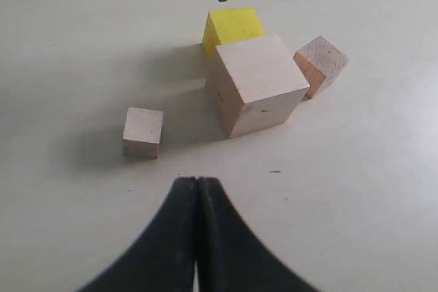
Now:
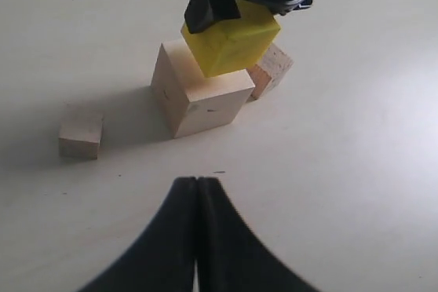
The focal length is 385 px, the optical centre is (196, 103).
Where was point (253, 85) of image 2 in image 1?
[307, 85]
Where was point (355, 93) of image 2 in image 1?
[416, 89]
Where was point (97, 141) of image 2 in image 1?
[157, 142]
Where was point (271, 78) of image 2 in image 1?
[325, 76]
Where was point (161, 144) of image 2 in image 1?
[216, 144]
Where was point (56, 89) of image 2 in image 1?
[117, 94]
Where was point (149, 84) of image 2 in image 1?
[203, 86]
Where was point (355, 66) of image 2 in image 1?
[416, 61]
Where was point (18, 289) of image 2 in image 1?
[91, 278]
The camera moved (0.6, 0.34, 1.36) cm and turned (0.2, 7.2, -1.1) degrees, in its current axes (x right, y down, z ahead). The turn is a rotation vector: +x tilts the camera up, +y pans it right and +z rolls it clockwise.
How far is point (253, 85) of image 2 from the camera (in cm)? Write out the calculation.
Match in image 1: (307, 85)
Lens distortion: small
Corrected for the turn = (307, 85) rotated by (-0.2, -7.2, 1.1) degrees = (256, 88)
Parallax in x = 256 - 253 = 3 px, too small to triangulate
Estimated depth ≈ 41.0 cm
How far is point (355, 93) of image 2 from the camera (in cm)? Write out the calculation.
Match in image 1: (416, 89)
Lens distortion: small
Corrected for the turn = (416, 89) rotated by (-0.2, -7.2, 1.1) degrees = (356, 95)
Parallax in y = 95 - 93 = 2 px, too small to triangulate
Estimated depth ≈ 55.7 cm
